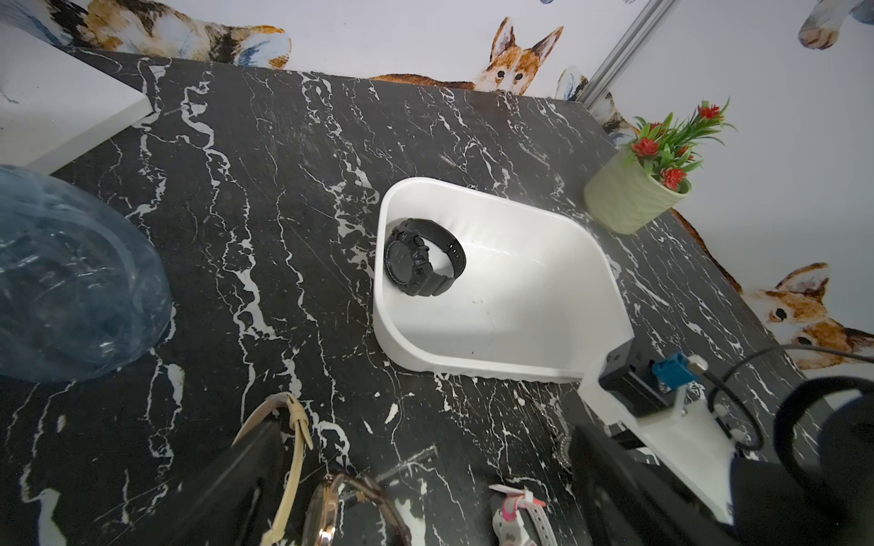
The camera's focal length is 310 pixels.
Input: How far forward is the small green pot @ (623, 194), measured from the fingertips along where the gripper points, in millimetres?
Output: 351 millimetres
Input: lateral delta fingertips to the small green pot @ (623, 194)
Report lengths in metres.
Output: 0.268 metres right
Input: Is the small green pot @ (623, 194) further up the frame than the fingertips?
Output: yes
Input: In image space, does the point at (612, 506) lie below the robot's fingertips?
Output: yes
